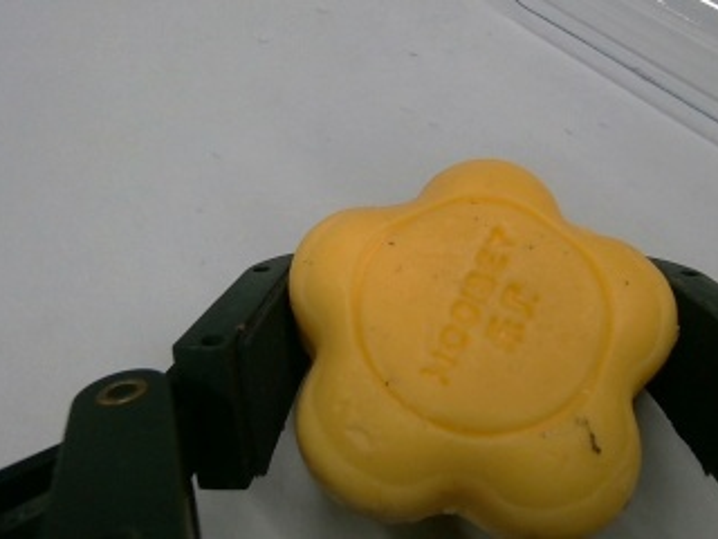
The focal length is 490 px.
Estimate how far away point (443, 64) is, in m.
0.147
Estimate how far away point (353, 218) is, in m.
0.082
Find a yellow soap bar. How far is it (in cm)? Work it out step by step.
Position in the image: (488, 317)
Opposite edges: (310, 349), (669, 349)
Size in the image = 669 - 310 = 359 px
Physical size ≈ 5.2 cm
Depth = focal length * physical size / size in the image = 490 * 5.2 / 359 = 7.1 cm
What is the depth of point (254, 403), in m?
0.069
